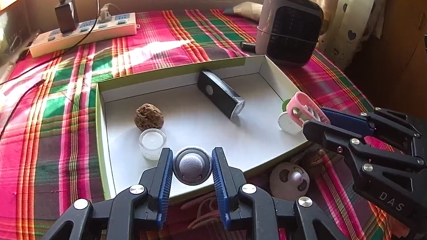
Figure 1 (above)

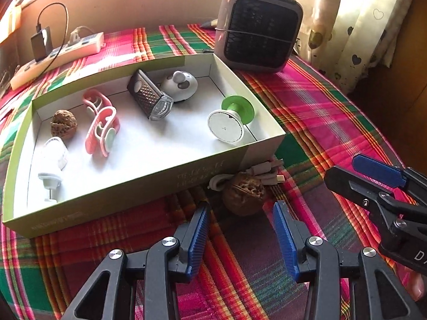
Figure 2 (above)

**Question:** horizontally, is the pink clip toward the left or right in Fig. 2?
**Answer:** Left.

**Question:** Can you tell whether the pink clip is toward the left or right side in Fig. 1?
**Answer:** Right.

